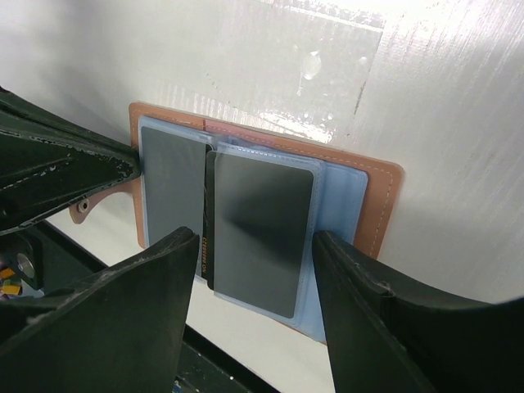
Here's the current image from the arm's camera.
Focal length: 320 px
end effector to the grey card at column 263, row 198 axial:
0.7 inches
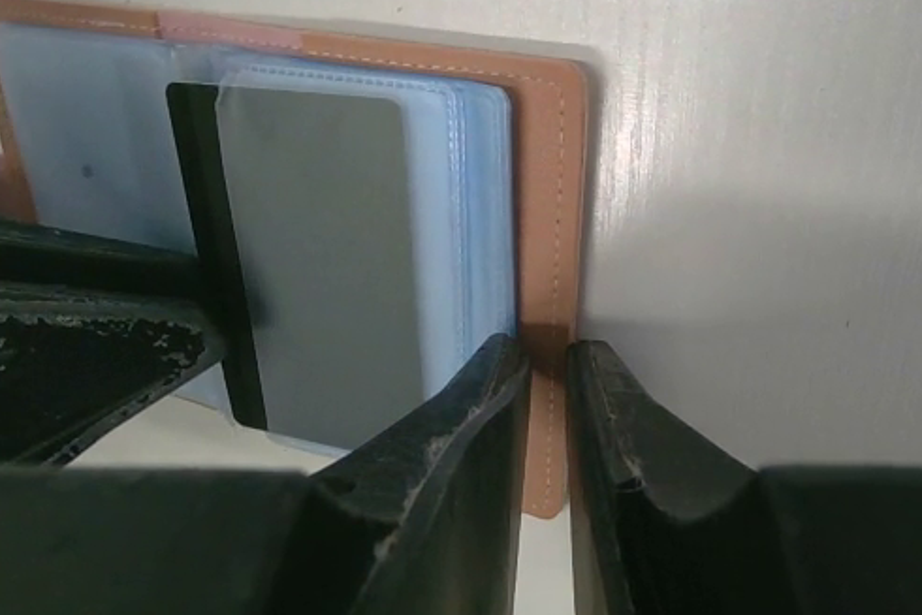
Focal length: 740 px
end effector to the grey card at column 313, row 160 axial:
1.1 inches
